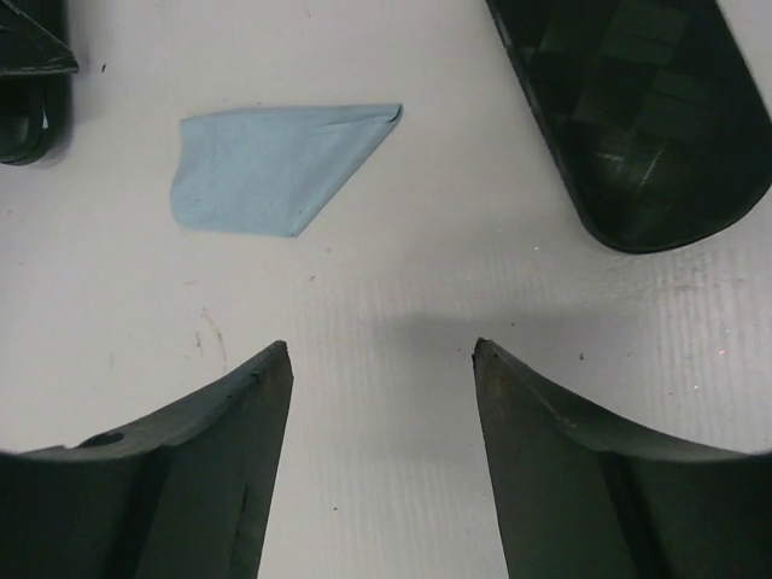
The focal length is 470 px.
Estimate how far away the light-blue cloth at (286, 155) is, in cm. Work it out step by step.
Physical size ≈ 6.6 cm
Endpoints: (285, 109), (288, 236)
Size in pixels = √((288 − 285)² + (236 − 109)²) = 127 px
Distance from the camera = focal length × physical size ÷ size in pixels = 470 × 6.6 ÷ 127 = 24.4 cm
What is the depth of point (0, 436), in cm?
35.4
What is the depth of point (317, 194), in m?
0.234
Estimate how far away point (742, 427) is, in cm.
16.2
